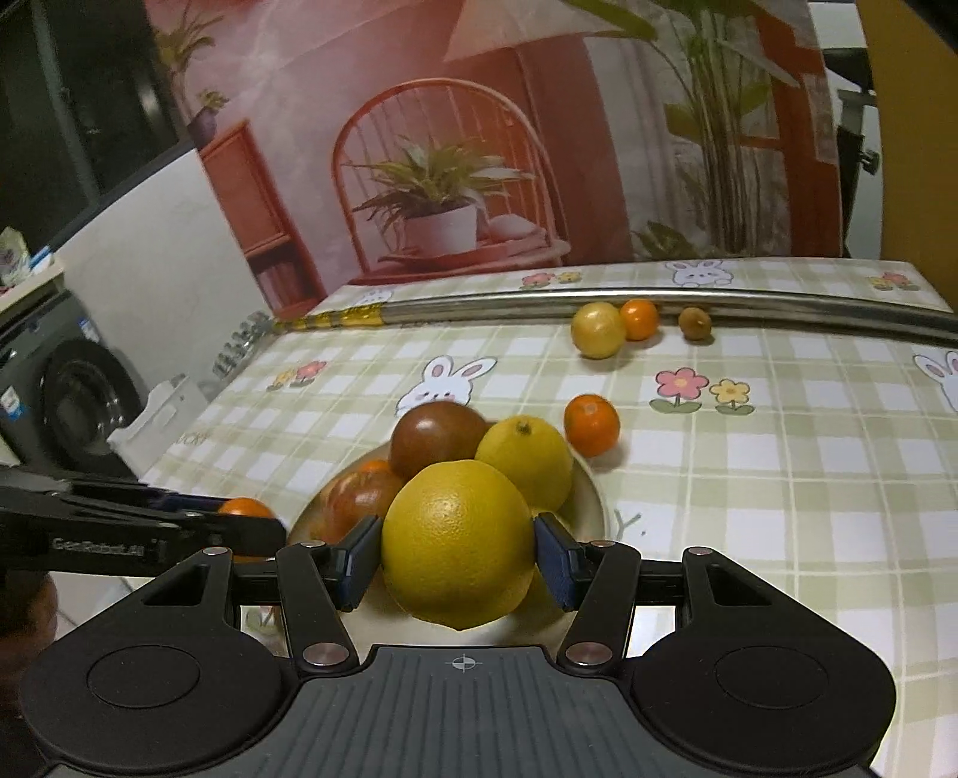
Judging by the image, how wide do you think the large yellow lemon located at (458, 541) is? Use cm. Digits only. 4.4
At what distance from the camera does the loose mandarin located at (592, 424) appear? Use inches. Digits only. 10.2
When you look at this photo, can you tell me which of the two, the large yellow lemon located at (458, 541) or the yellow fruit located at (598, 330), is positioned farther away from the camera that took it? yellow fruit
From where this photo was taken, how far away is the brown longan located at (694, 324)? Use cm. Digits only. 32.4
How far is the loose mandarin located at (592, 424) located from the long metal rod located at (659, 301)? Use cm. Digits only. 17.6
